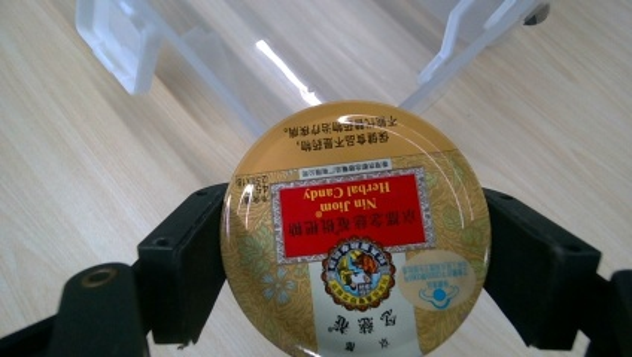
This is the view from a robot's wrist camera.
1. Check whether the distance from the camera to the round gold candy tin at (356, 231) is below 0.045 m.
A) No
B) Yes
A
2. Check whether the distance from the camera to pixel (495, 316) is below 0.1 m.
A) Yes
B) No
B
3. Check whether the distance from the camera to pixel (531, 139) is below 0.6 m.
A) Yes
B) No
A
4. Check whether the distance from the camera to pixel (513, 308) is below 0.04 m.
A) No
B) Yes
A
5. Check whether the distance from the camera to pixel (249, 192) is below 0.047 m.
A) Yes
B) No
B
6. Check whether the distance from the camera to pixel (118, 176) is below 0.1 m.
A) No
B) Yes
A
